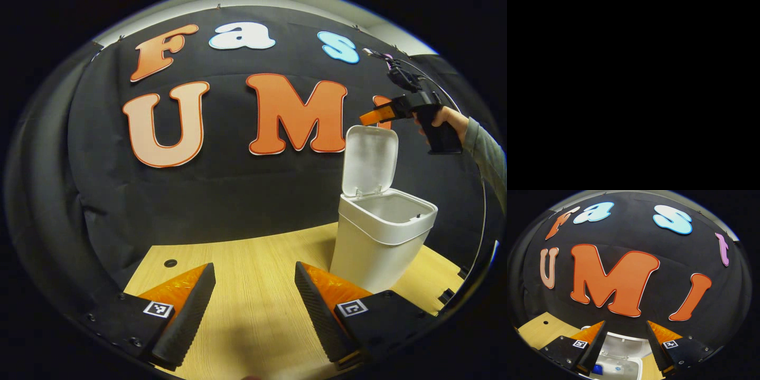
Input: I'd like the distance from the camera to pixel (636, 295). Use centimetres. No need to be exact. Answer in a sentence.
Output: I'd estimate 31 cm.
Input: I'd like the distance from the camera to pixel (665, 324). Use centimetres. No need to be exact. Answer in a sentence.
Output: I'd estimate 36 cm.
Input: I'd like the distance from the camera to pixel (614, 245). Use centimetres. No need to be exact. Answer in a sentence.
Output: I'd estimate 26 cm.
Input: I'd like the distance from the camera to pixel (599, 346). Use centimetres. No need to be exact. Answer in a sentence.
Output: I'd estimate 8 cm.
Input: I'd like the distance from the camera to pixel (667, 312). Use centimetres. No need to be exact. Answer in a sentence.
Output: I'd estimate 34 cm.
